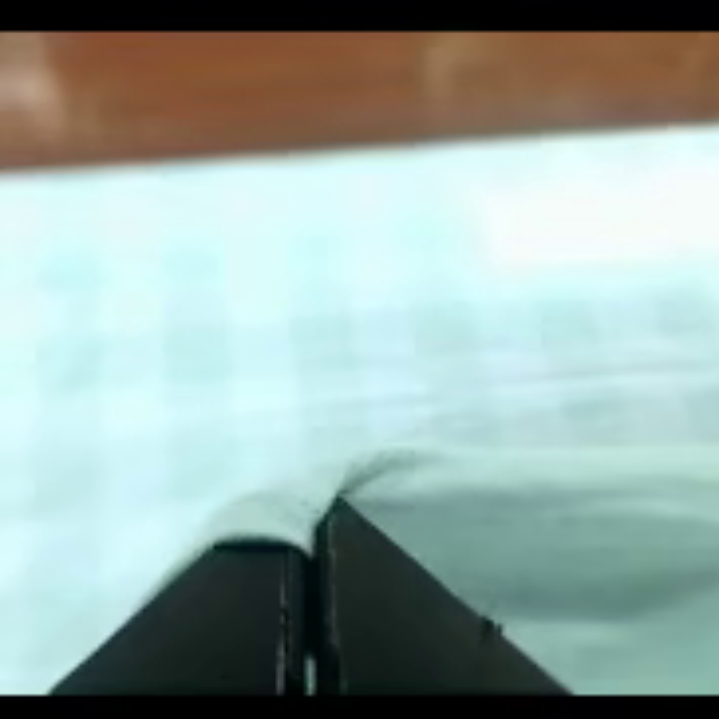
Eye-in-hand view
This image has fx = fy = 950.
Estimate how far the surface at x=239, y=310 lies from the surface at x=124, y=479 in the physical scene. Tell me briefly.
Taking depth into account, the surface at x=124, y=479 and the surface at x=239, y=310 are 132 millimeters apart.
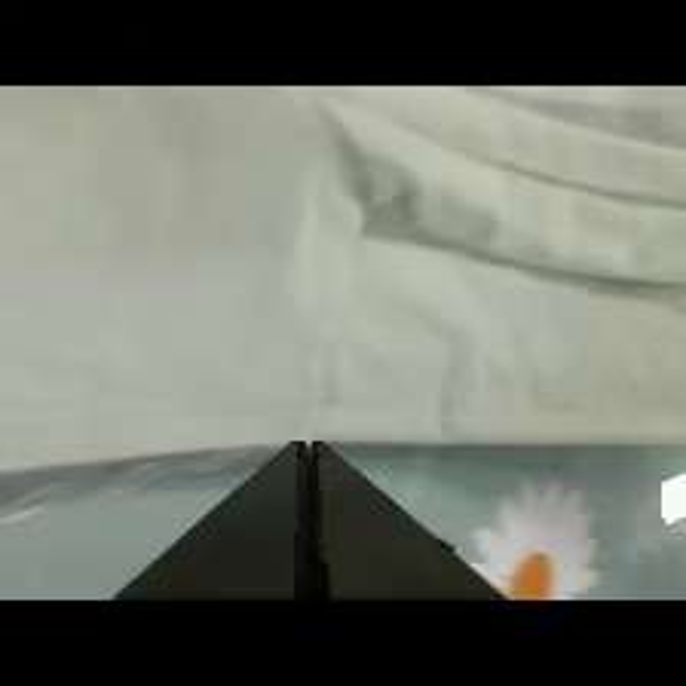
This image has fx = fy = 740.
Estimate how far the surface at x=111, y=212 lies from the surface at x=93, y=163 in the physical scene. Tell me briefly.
Taking depth into account, the surface at x=93, y=163 and the surface at x=111, y=212 are 17 millimeters apart.
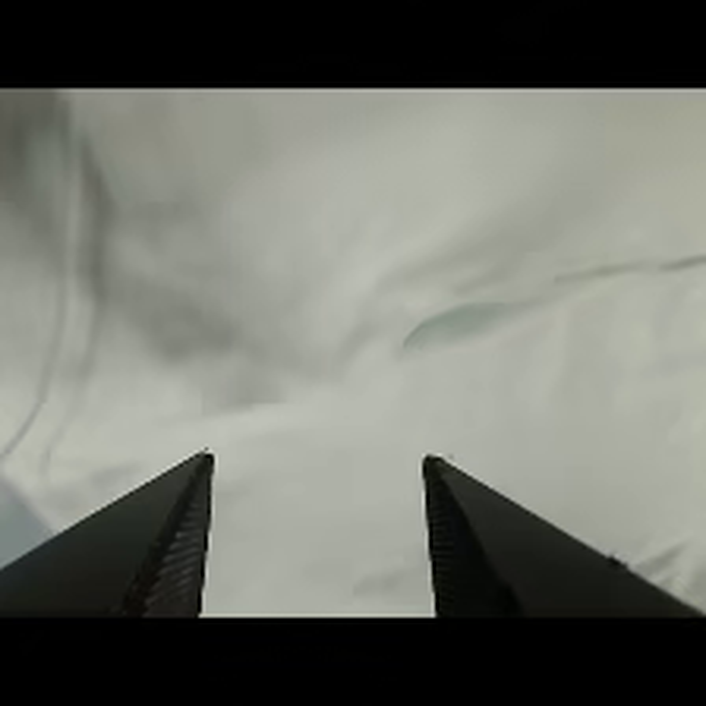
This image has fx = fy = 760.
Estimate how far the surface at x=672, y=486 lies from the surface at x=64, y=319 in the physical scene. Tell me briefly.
Taking depth into account, the surface at x=64, y=319 and the surface at x=672, y=486 are 254 millimeters apart.
